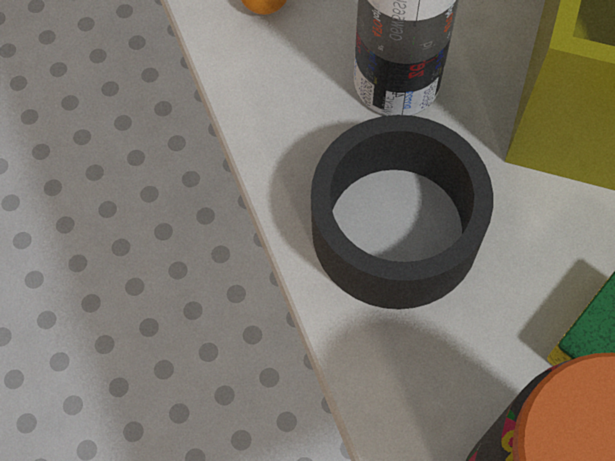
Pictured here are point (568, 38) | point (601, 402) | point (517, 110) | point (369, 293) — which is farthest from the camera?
point (517, 110)

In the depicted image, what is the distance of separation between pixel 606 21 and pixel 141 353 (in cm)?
75.6

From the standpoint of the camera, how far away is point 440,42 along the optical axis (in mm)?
504

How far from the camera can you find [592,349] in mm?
479

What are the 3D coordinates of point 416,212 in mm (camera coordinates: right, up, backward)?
(63, 10, -546)

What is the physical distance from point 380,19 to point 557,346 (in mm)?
192

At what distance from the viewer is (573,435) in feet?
1.131

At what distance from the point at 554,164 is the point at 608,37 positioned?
0.103 metres

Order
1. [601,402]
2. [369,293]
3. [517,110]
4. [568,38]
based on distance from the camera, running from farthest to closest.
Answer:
[517,110]
[369,293]
[568,38]
[601,402]

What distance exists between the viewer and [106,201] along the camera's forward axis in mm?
1251

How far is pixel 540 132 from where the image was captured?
0.516 m

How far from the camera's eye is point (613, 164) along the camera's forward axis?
523mm

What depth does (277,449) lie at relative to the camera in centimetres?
112.3

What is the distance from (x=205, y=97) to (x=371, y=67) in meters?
0.111

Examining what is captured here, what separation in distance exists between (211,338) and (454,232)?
681 mm

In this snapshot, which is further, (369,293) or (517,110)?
(517,110)

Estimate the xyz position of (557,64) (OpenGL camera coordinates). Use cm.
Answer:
(12.1, 8.0, -45.6)

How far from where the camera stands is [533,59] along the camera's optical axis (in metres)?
0.545

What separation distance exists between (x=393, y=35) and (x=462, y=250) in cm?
11.7

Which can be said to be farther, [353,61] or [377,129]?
[353,61]

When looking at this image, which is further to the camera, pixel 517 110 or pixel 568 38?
pixel 517 110

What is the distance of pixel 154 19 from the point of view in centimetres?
136.1

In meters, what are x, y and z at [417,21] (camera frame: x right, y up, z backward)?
(0.056, 0.105, -0.476)
